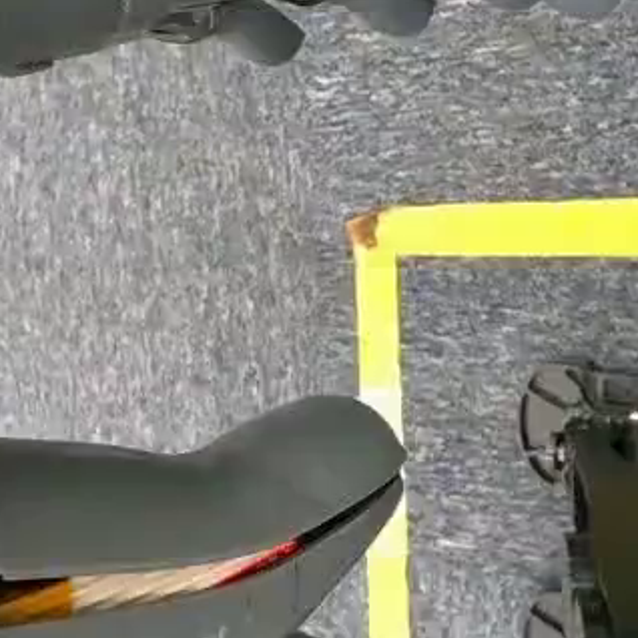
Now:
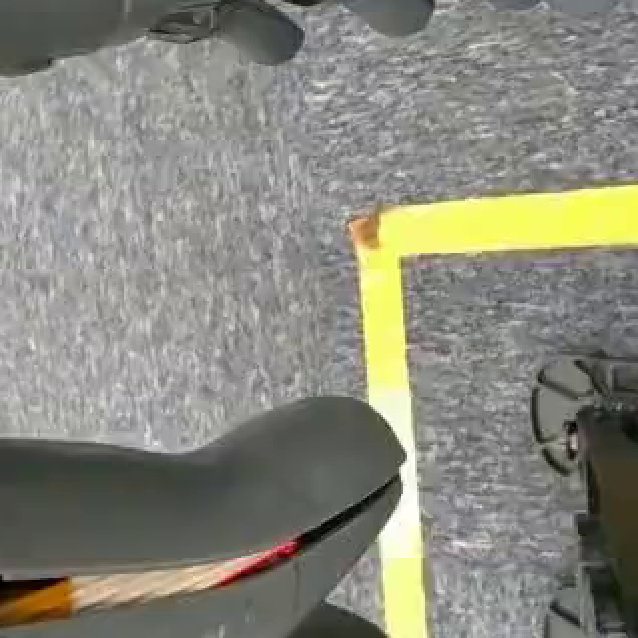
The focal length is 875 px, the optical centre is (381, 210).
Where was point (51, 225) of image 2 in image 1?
[48, 207]
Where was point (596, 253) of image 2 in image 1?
[593, 264]
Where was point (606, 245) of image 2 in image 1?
[603, 257]
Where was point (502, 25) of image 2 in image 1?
[507, 30]
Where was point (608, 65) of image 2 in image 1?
[613, 77]
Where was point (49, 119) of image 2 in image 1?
[49, 101]
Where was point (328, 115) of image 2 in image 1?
[329, 111]
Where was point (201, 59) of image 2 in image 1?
[204, 51]
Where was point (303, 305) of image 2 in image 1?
[298, 300]
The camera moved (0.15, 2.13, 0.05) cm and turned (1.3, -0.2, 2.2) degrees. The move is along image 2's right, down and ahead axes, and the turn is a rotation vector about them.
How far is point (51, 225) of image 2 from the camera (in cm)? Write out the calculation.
In image 1: (48, 207)
Lens distortion: small
Corrected for the turn = (48, 207) rotated by (-1.3, 0.2, -2.2) degrees = (52, 240)
Parallax in y = 240 - 225 = 15 px
Pixels from centre = 240 - 210 = 30 px
Depth = (focal length * move down - pixels from centre * move ahead) / parallax = (875 * 2.13 - 30 * 0.05) / 15 = (1863.75 - 1.5) / 15 = 1862.25 / 15 = 124.2 cm
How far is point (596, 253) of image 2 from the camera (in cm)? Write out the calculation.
In image 1: (593, 264)
Lens distortion: small
Corrected for the turn = (593, 264) rotated by (-1.3, 0.2, -2.2) degrees = (599, 276)
Parallax in y = 276 - 253 = 23 px
Pixels from centre = 276 - 210 = 66 px
Depth = (focal length * move down - pixels from centre * move ahead) / parallax = (875 * 2.13 - 66 * 0.05) / 23 = (1863.75 - 3.3) / 23 = 1860.45 / 23 = 80.9 cm
